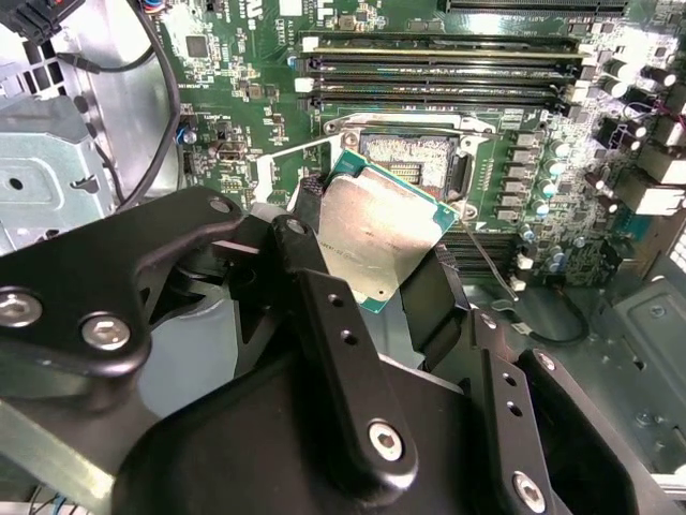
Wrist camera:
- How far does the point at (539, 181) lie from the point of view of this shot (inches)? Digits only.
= 10.7
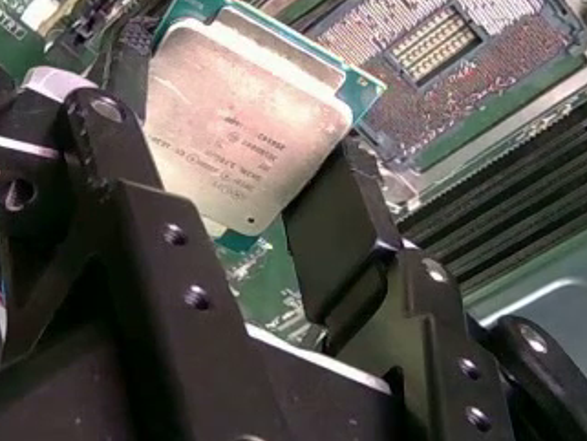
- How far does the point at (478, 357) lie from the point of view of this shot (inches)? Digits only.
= 4.3
